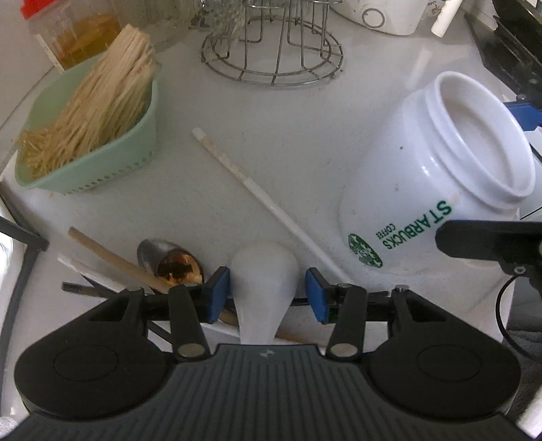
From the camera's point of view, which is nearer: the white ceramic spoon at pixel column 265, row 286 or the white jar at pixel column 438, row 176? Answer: the white jar
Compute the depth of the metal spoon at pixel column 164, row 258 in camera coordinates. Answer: 162 millimetres
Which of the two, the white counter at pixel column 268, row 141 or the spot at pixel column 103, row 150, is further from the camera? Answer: the white counter at pixel column 268, row 141
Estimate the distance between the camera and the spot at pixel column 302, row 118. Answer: 225 millimetres
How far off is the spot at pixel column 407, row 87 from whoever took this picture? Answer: 256 millimetres
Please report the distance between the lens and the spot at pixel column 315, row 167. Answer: 207 millimetres
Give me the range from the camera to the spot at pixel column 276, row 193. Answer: 198 millimetres
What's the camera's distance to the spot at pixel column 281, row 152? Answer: 211 millimetres
